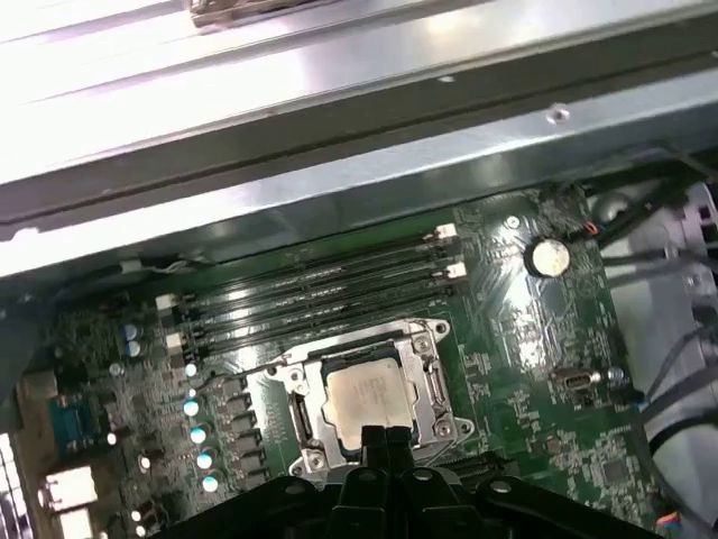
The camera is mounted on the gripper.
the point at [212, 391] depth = 24.0 cm.
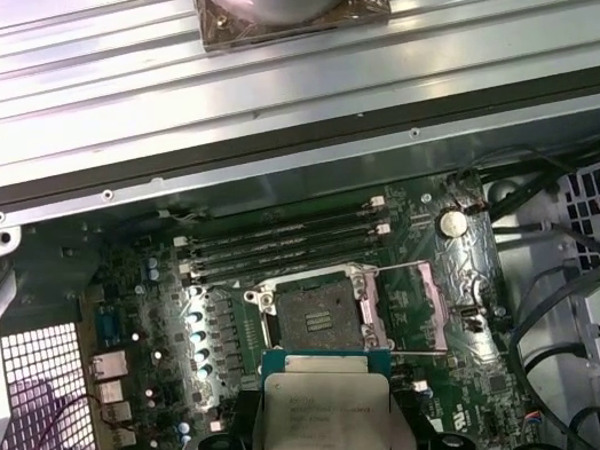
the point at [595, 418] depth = 34.2 cm.
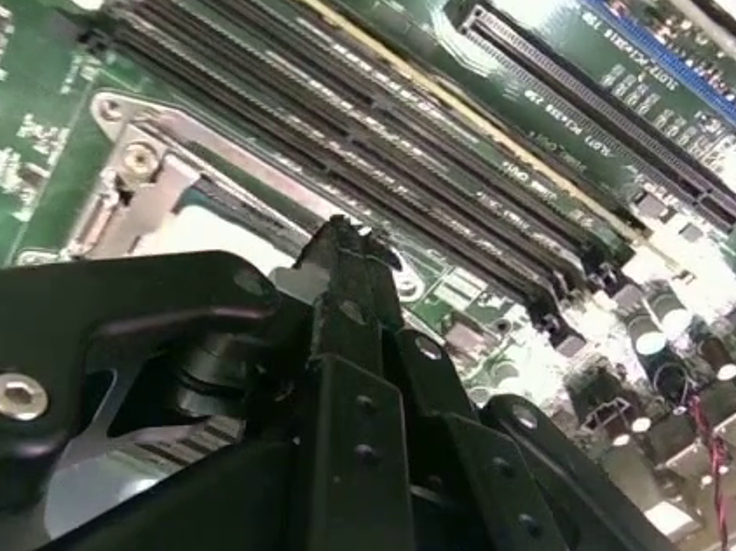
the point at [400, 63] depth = 16.6 cm.
